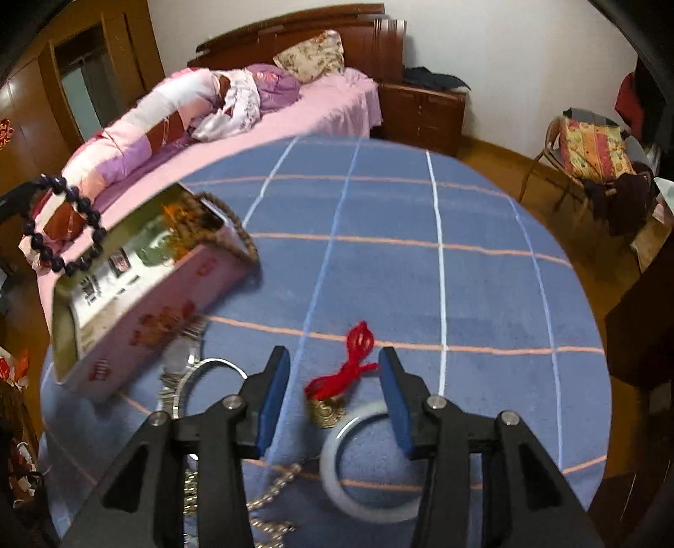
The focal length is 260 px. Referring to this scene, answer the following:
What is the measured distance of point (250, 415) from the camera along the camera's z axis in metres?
0.07

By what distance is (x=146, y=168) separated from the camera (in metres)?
0.73

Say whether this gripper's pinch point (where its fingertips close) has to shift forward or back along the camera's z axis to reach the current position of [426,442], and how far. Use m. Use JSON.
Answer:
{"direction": "back", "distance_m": 0.068}

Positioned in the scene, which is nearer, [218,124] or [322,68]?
[218,124]

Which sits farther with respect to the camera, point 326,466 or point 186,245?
point 186,245

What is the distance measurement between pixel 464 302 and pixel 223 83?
1232 mm

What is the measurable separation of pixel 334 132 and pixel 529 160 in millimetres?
1606

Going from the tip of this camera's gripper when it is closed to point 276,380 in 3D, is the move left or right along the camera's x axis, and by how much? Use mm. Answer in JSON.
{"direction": "left", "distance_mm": 21}

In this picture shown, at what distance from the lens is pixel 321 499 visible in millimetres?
108

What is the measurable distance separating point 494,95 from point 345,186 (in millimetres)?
1892

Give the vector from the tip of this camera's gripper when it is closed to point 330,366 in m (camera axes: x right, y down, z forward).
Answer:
(0.000, 0.012, 0.027)

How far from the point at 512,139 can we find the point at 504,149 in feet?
0.37

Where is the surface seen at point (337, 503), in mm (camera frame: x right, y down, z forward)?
(4, 111, 100)

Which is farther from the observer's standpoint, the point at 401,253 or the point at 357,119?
the point at 357,119

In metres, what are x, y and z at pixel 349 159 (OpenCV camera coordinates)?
(0.025, -0.156, 0.285)

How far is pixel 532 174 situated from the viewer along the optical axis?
1.27 meters

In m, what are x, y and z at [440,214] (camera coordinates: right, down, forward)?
(0.104, -0.069, 0.218)

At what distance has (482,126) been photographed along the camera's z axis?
137.3cm

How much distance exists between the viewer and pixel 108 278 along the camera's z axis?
0.703 feet

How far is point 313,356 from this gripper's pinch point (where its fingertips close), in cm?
3.4

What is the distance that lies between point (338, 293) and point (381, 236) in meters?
0.07

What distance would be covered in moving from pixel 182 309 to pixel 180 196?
0.485ft

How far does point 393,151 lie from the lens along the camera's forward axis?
0.950 feet

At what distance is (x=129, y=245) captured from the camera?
9.16 inches

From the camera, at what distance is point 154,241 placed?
242 millimetres

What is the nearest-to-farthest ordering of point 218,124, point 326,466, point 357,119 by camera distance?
point 326,466, point 218,124, point 357,119

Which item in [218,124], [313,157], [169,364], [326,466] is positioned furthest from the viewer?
[218,124]
